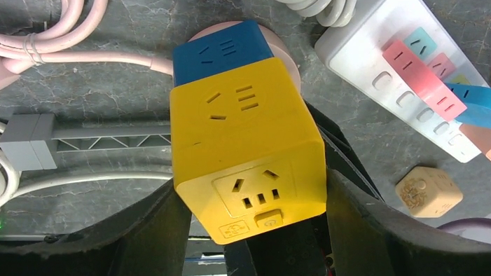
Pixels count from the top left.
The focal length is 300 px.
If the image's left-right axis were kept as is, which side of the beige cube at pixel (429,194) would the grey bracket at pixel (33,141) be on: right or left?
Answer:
left
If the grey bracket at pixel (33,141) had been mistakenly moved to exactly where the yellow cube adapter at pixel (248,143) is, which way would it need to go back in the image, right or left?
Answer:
left
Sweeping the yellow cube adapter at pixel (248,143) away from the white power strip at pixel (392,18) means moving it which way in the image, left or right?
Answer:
left
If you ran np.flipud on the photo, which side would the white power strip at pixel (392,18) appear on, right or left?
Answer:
right
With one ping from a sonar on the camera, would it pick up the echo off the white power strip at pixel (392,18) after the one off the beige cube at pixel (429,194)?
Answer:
no
